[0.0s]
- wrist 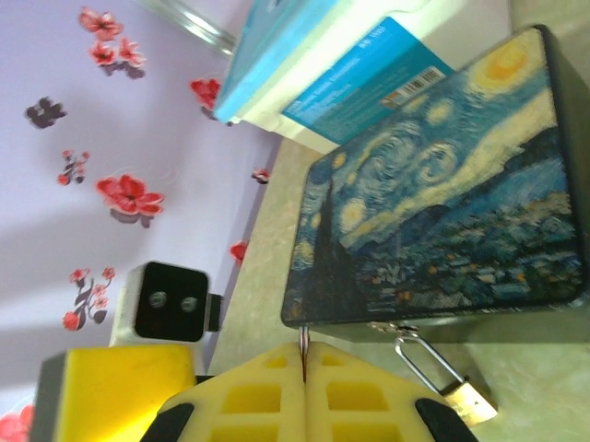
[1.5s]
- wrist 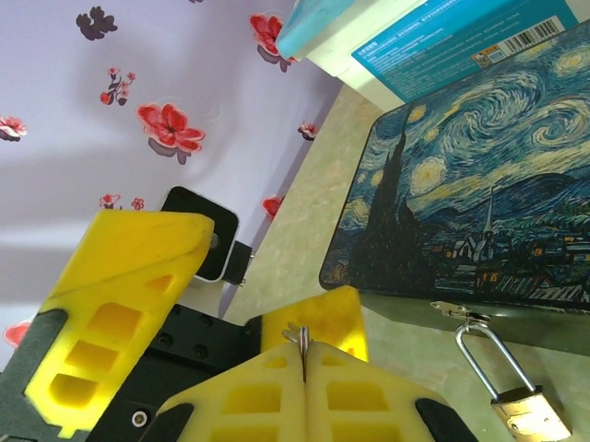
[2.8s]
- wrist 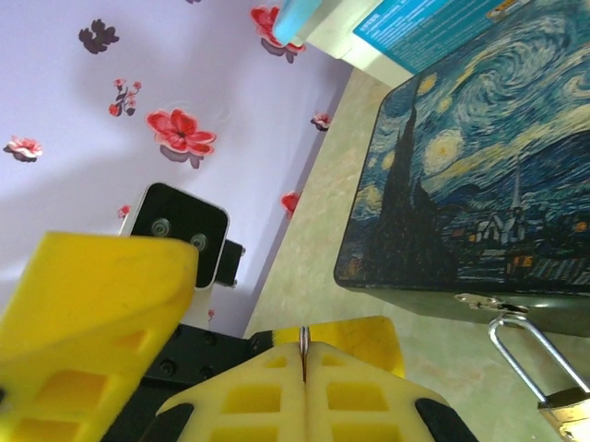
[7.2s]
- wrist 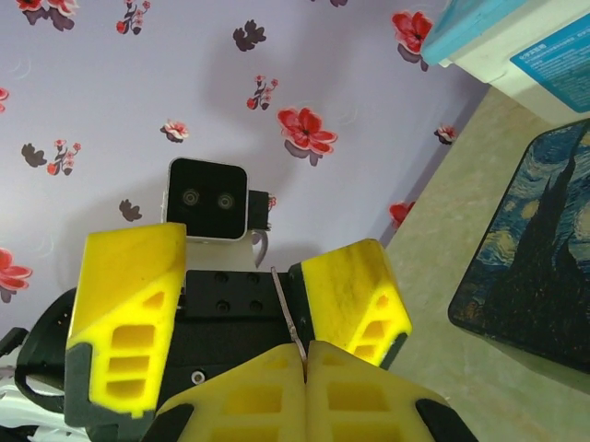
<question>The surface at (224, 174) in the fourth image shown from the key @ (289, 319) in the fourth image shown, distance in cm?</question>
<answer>Around 8.4 cm.</answer>
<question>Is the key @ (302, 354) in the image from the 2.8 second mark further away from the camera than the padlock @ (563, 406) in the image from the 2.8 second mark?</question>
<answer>No.</answer>
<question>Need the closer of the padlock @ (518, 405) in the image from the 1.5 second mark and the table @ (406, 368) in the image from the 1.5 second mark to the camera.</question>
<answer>The padlock.</answer>
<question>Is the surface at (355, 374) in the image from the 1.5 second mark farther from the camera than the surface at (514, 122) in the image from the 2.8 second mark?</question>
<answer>No.</answer>
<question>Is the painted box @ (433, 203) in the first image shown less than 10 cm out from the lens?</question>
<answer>No.</answer>
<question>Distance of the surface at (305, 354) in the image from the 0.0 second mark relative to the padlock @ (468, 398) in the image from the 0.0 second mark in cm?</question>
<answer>Around 20.5 cm.</answer>
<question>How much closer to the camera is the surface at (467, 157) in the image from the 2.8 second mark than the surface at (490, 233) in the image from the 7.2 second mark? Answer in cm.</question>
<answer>8.0 cm.</answer>
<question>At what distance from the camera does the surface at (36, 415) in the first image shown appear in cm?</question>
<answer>Around 11.4 cm.</answer>
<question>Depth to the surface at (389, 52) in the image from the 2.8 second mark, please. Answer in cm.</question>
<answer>Around 38.1 cm.</answer>
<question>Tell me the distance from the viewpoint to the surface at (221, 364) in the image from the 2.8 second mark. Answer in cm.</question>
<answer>Around 14.6 cm.</answer>
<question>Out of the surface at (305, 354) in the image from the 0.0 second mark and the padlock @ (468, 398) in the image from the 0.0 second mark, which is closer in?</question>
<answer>The surface at (305, 354) in the image from the 0.0 second mark.</answer>
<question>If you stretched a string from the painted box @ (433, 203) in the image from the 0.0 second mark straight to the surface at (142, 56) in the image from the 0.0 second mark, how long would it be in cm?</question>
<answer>Around 68.2 cm.</answer>
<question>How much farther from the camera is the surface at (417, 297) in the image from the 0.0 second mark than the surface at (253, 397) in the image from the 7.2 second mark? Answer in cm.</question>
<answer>14.4 cm.</answer>
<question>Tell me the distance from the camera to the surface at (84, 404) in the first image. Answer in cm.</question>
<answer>Around 9.8 cm.</answer>
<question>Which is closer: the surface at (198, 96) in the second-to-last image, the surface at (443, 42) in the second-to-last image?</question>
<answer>The surface at (443, 42) in the second-to-last image.</answer>
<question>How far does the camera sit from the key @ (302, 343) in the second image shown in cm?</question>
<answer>Around 8.7 cm.</answer>
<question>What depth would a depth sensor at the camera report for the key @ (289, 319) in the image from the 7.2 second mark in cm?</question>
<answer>Around 17.0 cm.</answer>
